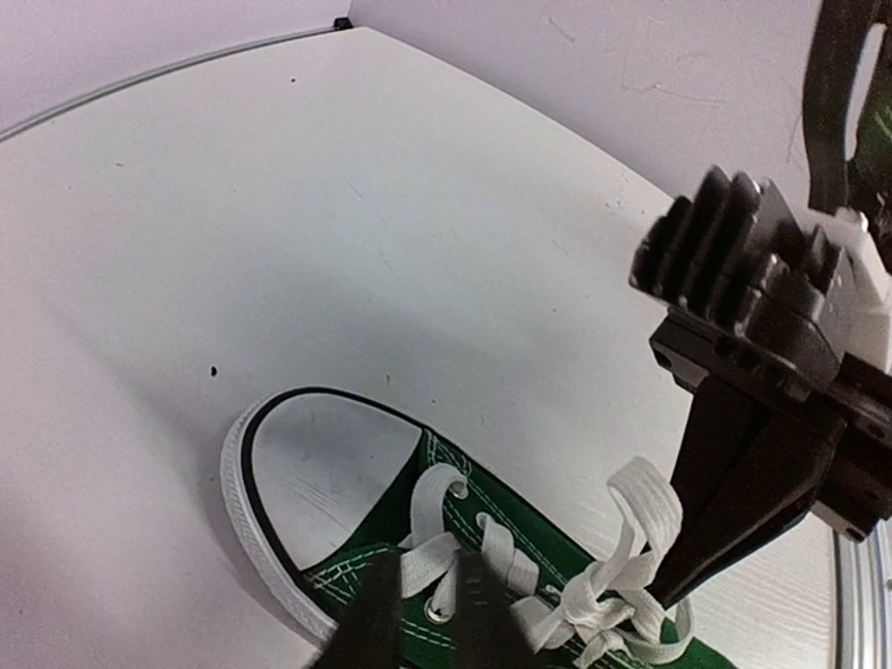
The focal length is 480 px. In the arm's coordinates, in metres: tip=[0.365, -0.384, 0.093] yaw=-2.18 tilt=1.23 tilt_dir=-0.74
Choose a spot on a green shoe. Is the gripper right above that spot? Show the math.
Green shoe: pixel (339, 481)
Where the gripper would land: (393, 594)
Error right in the picture ≈ -0.017 m
Error up in the picture ≈ 0.037 m
Picture right, in the arm's axes = (cos(yaw), sin(yaw)) = (cos(-2.18), sin(-2.18)) = (-0.572, -0.820)
Picture up, in the arm's axes = (-sin(yaw), cos(yaw)) = (0.820, -0.572)
Move = error right × picture right + error up × picture up = -0.017 × (-0.572, -0.820) + 0.037 × (0.820, -0.572) = (0.040, -0.007) m
Goal = tip + move = (0.365, -0.384) + (0.040, -0.007) = (0.405, -0.391) m
Distance to move = √(0.040² + (-0.007)²) = 0.041 m
Lined up (within 0.02 m)? 0.041 ≥ 0.02, so no
